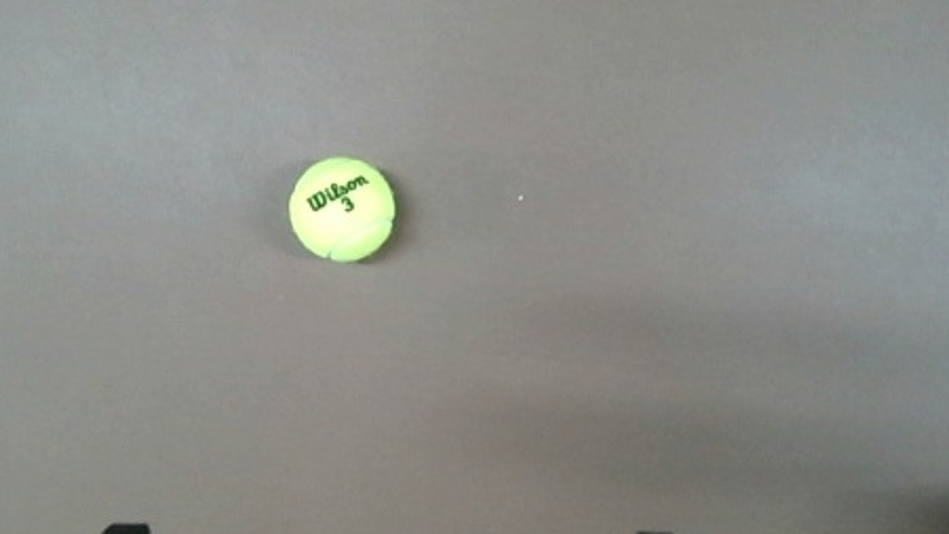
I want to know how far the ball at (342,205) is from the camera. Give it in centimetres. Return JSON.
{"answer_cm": 51.9}
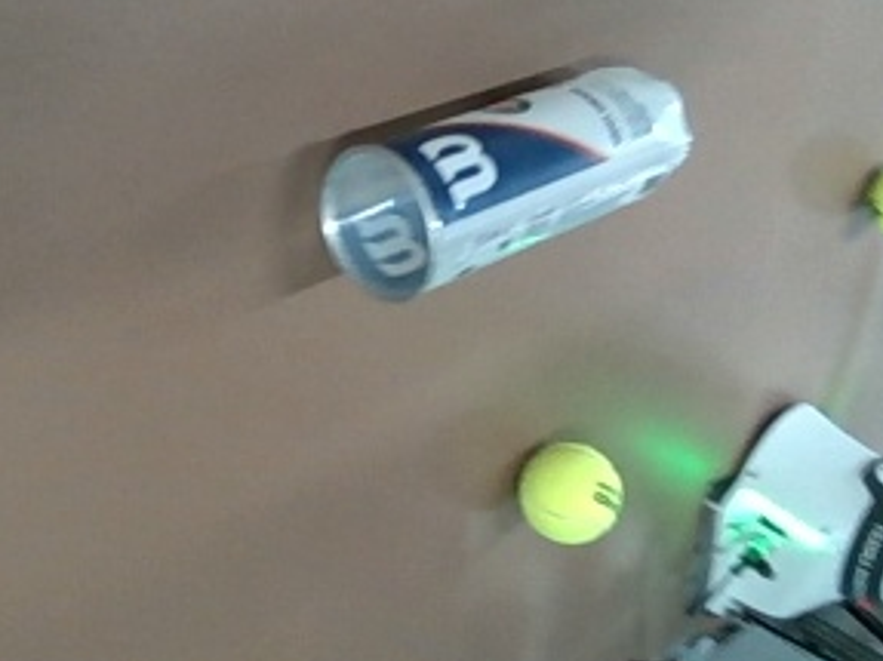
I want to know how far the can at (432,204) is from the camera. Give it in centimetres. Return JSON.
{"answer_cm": 52.4}
